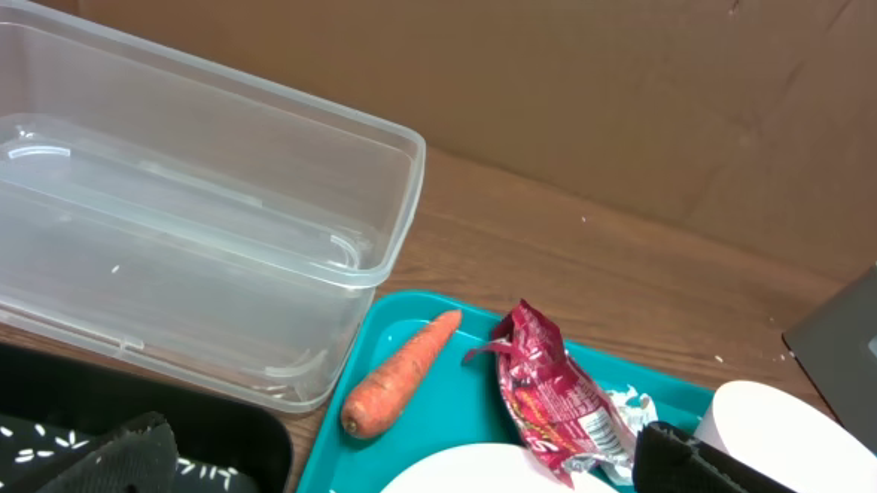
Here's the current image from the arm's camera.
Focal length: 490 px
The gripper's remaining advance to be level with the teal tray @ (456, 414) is 15.7 centimeters.
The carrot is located 16.1 centimeters from the end effector's fingertips.
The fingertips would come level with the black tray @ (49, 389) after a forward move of 9.7 centimeters.
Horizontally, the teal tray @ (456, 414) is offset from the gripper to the right.
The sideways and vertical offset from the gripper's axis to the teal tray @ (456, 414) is 3.2 centimeters to the right and 13.8 centimeters down.
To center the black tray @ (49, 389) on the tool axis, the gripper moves 15.8 centimeters to the left and 7.0 centimeters down.
